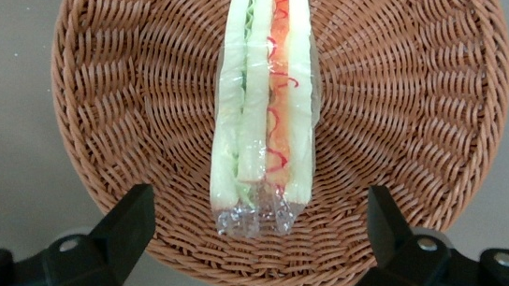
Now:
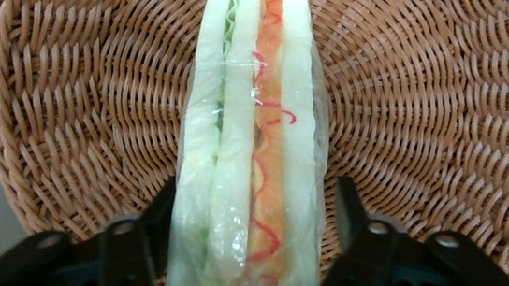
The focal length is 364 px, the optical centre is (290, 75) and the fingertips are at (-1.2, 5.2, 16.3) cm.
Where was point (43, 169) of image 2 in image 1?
[93, 127]
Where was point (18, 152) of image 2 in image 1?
[77, 111]
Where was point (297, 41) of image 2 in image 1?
[299, 31]
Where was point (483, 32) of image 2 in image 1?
[438, 31]
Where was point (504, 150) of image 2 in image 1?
[453, 122]
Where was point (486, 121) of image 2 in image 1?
[440, 101]
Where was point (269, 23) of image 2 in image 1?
[279, 17]
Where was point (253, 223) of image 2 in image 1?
[268, 150]
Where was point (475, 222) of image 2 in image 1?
[430, 178]
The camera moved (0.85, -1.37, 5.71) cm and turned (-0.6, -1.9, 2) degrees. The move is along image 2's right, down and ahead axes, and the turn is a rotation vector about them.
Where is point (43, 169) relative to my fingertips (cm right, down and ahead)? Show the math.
In image 1: (93, 127)
Lens distortion: small
Corrected for the turn = (93, 127) rotated by (0.6, 1.9, -2) degrees = (110, 129)
Shift in x = 110 - 43 = 67 px
Pixels from centre = 110 - 290 = -180 px
Depth = (focal length · move right - pixels from centre · move ahead) / shift = (364 · 0.85 - (-180) · 5.71) / 67 = (309.4 - (-1027.8)) / 67 = 1337.2 / 67 = 20.0 cm
Right of the camera ≈ -13.7 cm
Down from the camera ≈ 5.3 cm
Offset = (right, down, depth) - fingertips = (-13.7, 5.3, 20.0) - (-1.2, 5.2, 16.3) = (-12.5, 0.1, 3.7) cm
Between the fingers? no
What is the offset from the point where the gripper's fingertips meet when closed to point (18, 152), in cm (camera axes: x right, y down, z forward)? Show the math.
In image 1: (77, 111)
Lens distortion: small
Corrected for the turn = (77, 111) rotated by (0.6, 1.9, -2) degrees = (94, 114)
Shift in x = 94 - 18 = 76 px
Pixels from centre = 94 - 290 = -196 px
Depth = (focal length · move right - pixels from centre · move ahead) / shift = (364 · 0.85 - (-196) · 5.71) / 76 = (309.4 - (-1119.16)) / 76 = 1428.56 / 76 = 18.8 cm
Right of the camera ≈ -14.2 cm
Down from the camera ≈ 4.1 cm
Offset = (right, down, depth) - fingertips = (-14.2, 4.1, 18.8) - (-1.2, 5.2, 16.3) = (-13.0, -1.1, 2.5) cm
Between the fingers? no
